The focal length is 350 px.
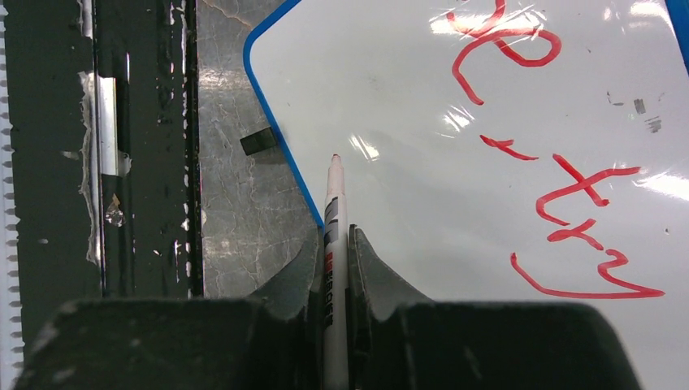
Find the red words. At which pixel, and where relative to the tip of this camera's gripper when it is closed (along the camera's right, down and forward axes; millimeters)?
(569,191), offset (112, -19, 20)

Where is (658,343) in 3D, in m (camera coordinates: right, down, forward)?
(0.156, 0.073, 0.172)

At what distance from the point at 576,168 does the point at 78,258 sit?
12.44 inches

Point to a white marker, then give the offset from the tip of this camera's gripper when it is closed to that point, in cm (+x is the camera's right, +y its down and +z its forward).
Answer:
(335, 211), offset (-0.1, -1.0, 0.3)

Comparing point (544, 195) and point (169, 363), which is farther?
point (544, 195)

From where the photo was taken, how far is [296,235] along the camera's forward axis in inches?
10.85

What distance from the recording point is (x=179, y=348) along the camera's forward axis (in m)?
0.03

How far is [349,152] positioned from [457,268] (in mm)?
97

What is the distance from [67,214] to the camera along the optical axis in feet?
0.81

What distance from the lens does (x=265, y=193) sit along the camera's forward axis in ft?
0.89

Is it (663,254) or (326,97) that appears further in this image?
(326,97)

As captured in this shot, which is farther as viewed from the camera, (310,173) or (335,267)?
(310,173)

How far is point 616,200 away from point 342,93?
15.1cm

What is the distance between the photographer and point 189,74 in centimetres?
25.8

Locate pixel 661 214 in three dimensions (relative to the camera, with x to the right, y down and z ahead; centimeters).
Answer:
(14.2, 0.8, 15.5)

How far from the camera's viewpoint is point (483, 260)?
20.2 centimetres

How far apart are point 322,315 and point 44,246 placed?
247 mm

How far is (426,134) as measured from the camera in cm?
19.5

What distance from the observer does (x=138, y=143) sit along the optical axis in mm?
254
